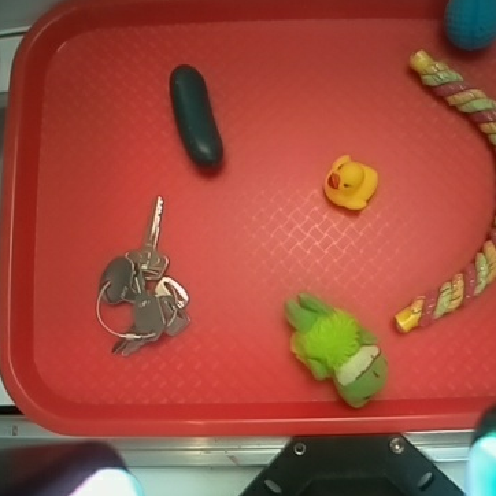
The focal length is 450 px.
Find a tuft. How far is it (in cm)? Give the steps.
Location: (336, 343)
Edges: (287, 303), (380, 390)
Apparent span = √((380 - 287)² + (390 - 303)²) = 127 px
Real span ≈ 7.3 cm
Distance from the camera = focal length × real span / apparent span = 450 × 7.3 / 127 = 25.9 cm
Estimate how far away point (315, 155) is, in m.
0.30
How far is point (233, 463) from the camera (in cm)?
28.5
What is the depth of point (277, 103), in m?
0.30
